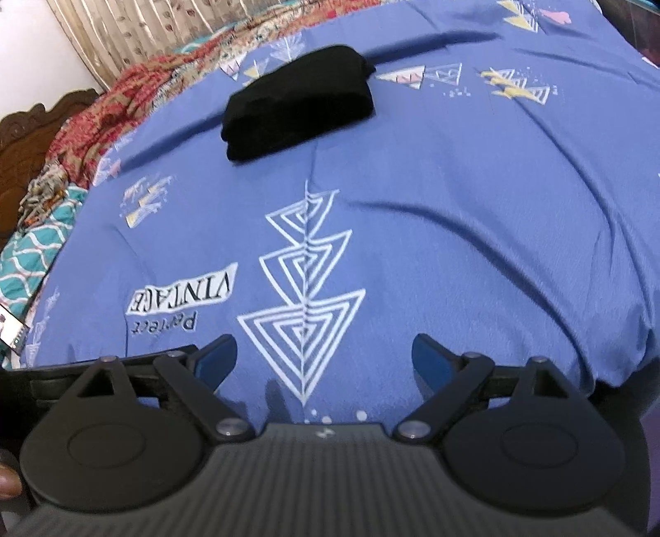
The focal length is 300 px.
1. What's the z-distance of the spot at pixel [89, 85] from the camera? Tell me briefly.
Looking through the camera, the spot at pixel [89, 85] is about 107.3 cm away.
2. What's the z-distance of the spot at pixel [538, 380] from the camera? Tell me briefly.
Looking through the camera, the spot at pixel [538, 380] is about 7.2 cm away.
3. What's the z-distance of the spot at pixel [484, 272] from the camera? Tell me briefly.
Looking through the camera, the spot at pixel [484, 272] is about 17.5 cm away.
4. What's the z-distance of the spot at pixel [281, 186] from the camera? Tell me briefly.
Looking through the camera, the spot at pixel [281, 186] is about 33.1 cm away.
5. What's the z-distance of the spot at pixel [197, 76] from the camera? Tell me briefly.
Looking through the camera, the spot at pixel [197, 76] is about 64.5 cm away.
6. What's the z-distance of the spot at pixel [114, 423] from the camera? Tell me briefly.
Looking through the camera, the spot at pixel [114, 423] is about 4.9 cm away.
